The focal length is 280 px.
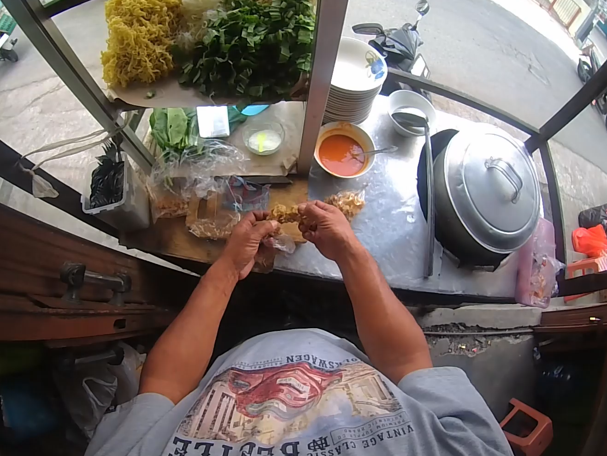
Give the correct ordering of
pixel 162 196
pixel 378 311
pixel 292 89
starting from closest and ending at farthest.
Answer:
pixel 292 89 < pixel 378 311 < pixel 162 196

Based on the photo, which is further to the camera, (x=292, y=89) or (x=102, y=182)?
(x=102, y=182)

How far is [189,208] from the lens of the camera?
626 millimetres

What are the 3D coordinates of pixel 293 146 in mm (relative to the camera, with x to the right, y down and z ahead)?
(-22, -196, 663)

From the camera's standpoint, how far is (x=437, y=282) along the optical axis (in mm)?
646

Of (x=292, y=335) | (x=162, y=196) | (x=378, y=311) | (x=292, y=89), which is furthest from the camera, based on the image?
(x=162, y=196)

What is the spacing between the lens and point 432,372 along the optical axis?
32.3 centimetres

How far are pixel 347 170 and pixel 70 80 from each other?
23.58 inches

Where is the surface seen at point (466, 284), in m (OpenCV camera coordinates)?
(0.433, 0.149, 0.650)

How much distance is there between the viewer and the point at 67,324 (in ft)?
0.832

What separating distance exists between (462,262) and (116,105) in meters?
0.843

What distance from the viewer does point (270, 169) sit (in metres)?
0.656

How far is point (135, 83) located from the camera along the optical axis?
384mm

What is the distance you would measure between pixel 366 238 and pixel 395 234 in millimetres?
76

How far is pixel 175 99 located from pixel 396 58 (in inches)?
48.58

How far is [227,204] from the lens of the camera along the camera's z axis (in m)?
0.623

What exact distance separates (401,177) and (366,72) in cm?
28.2

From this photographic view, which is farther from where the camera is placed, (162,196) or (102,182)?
(162,196)

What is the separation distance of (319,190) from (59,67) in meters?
0.609

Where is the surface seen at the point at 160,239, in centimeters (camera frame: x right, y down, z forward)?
(-33.5, 2.9, 60.6)

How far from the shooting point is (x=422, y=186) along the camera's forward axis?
2.218 feet

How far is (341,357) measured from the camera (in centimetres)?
43.3
